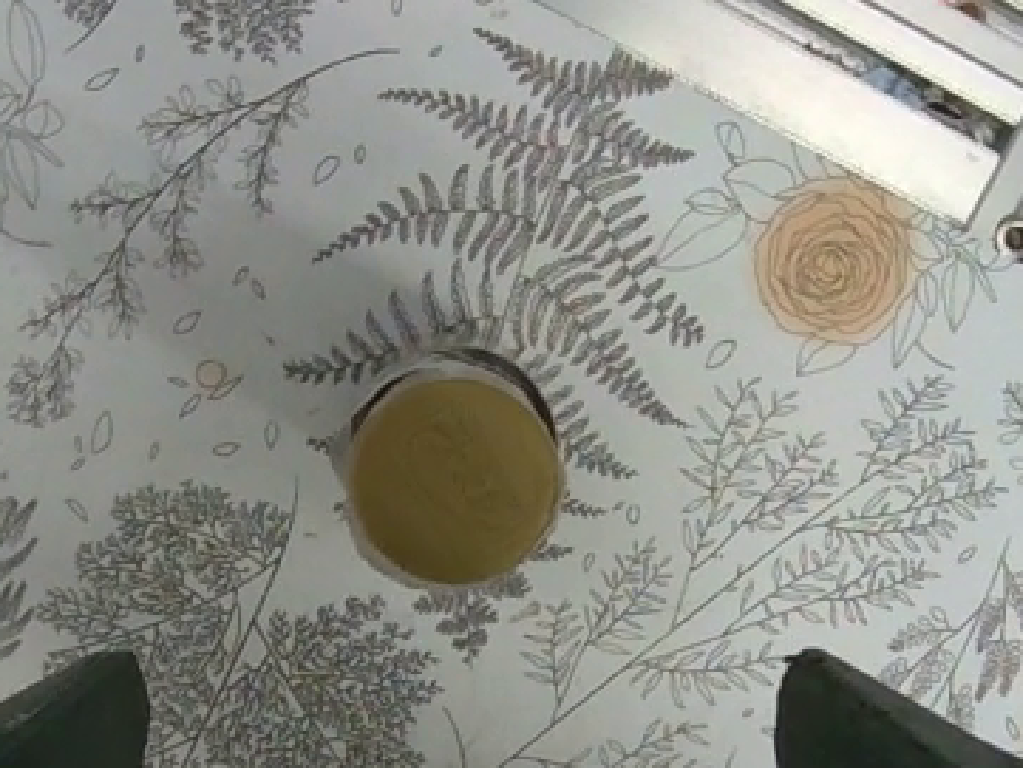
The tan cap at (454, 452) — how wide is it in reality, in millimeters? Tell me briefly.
Edge to edge, the tan cap at (454, 452) spans 28 mm.
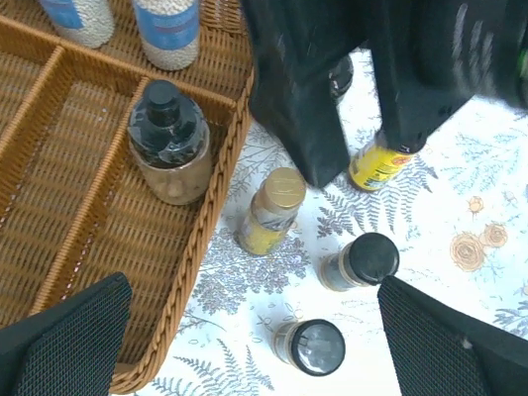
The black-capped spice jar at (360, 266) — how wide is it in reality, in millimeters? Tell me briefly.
Edge to edge, the black-capped spice jar at (360, 266) spans 37 mm.
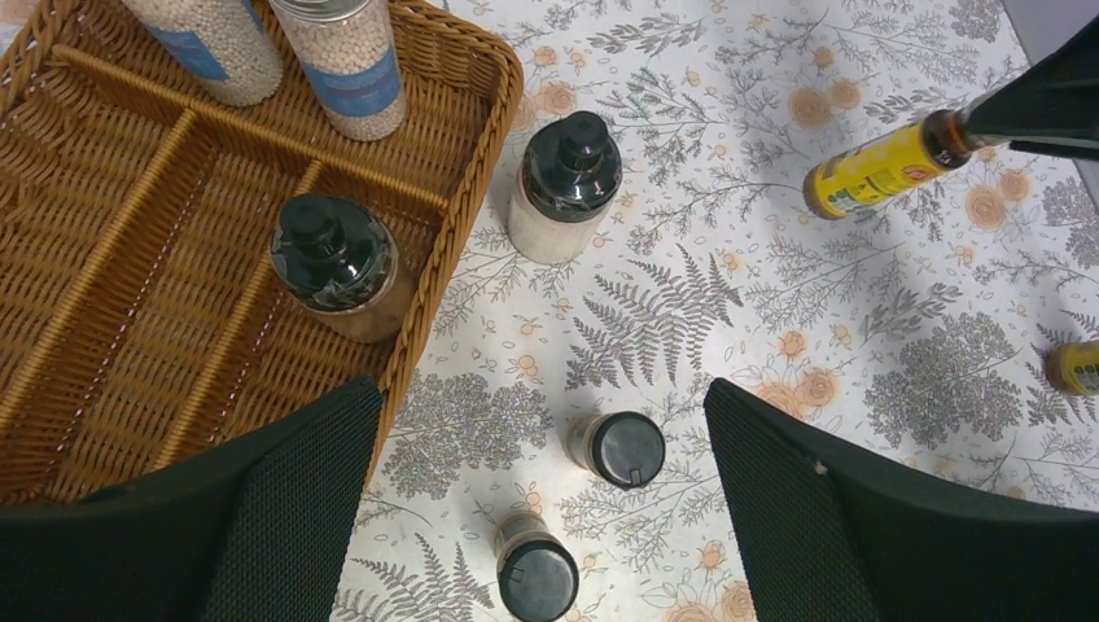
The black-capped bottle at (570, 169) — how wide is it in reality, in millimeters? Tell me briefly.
Edge to edge, the black-capped bottle at (570, 169) spans 56 mm.
